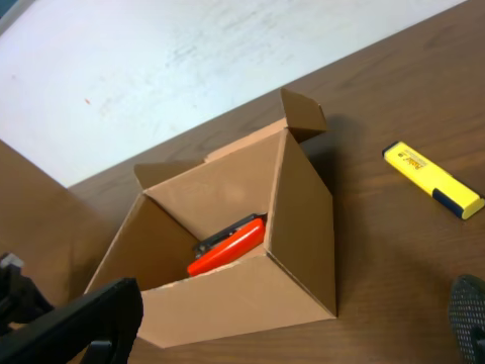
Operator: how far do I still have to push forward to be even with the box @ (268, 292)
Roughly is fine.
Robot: ~11 centimeters
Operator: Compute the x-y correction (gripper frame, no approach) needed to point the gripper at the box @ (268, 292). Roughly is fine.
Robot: left by 2 centimeters / down by 10 centimeters
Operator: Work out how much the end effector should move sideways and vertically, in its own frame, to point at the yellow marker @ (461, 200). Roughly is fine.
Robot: right by 13 centimeters / down by 5 centimeters
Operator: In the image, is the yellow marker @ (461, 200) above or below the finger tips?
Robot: above
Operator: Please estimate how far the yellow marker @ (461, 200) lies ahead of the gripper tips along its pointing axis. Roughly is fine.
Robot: ~15 centimeters
